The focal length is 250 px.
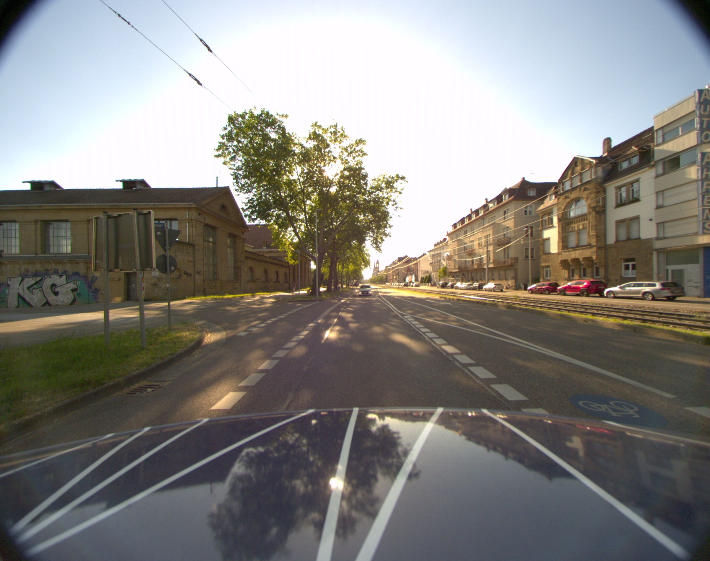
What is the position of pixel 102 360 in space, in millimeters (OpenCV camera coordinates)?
(-4857, 1484, 4769)

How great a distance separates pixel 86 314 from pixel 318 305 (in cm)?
1114

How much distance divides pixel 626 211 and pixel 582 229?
430 cm

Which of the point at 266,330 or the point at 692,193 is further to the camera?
the point at 692,193

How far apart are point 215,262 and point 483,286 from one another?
142 feet

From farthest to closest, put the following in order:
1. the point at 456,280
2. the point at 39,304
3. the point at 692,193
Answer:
the point at 456,280
the point at 692,193
the point at 39,304

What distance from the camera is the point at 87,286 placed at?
56.0 feet

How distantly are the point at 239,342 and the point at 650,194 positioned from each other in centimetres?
3519

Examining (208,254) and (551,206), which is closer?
(208,254)

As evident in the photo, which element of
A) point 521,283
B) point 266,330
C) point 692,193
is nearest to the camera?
point 266,330

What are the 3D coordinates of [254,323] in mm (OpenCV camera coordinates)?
(-4074, 1601, 9968)

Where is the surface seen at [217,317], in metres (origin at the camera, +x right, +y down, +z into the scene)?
(-6.07, 1.51, 10.91)

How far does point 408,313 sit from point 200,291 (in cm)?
1878

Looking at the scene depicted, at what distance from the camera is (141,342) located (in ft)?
20.2

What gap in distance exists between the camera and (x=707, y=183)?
18.3 m

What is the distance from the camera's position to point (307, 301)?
20.1 metres

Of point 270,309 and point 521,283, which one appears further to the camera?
point 521,283

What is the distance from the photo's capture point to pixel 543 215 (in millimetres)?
36029

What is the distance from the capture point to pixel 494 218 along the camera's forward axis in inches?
1942

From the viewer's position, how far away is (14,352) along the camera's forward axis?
189 inches

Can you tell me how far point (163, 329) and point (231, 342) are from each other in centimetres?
283

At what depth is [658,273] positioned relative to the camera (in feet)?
72.7

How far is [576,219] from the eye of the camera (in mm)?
29581
